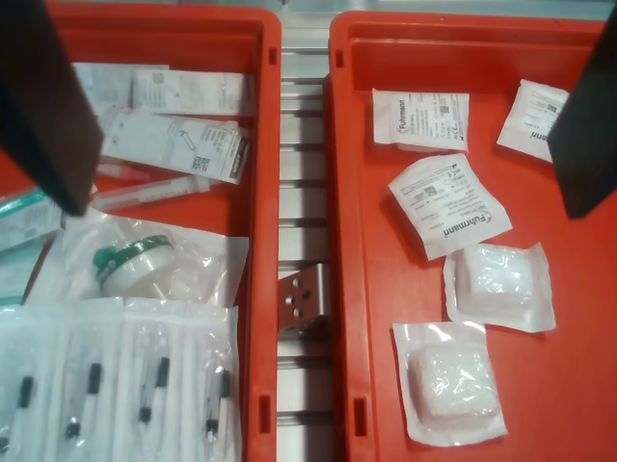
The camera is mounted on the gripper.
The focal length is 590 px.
Distance (the red box @ (578, 337), the bandages @ (448, 204)):
0.140 m
Distance (pixel (293, 320), pixel (397, 127)):
0.198 m
Distance (pixel (266, 123), pixel (192, 298)):
0.143 m
Distance (pixel (366, 427), pixel (402, 145)):
0.258 m
